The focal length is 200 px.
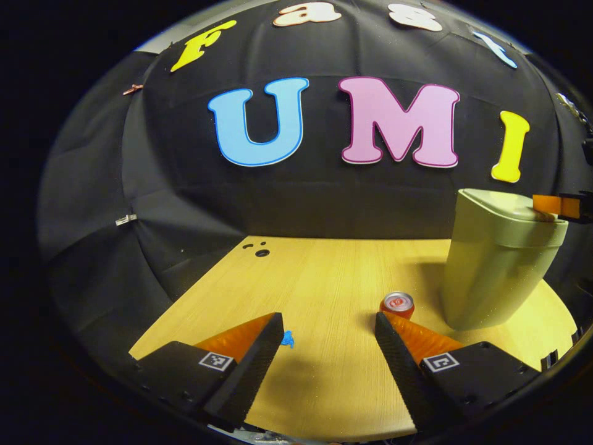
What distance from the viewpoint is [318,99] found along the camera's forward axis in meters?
0.473

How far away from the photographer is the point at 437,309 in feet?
1.062

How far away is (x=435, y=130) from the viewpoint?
1.327 ft

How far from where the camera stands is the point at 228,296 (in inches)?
19.07

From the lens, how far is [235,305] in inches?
17.77

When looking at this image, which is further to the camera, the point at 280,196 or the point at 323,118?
the point at 280,196

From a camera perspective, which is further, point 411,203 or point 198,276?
point 198,276

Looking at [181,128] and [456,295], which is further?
[181,128]

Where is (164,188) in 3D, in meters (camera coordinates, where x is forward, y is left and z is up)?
(0.718, 0.587, 0.169)

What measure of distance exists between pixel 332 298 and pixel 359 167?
0.427m

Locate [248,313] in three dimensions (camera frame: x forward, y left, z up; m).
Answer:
(0.419, 0.122, -0.243)

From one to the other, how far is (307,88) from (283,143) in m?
0.215

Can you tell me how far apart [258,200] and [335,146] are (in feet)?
1.122

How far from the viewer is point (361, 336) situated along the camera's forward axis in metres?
0.316

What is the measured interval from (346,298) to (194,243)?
2.303 ft

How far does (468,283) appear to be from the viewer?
22.3cm

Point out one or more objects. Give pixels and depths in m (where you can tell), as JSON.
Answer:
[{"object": "pale green bin", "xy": [498, 259]}, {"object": "wooden table", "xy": [325, 278], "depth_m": 0.529}, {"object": "small blue crumpled paper", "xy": [287, 338]}, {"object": "red pop can", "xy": [397, 304], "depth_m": 0.270}]

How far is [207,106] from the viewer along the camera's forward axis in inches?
21.47
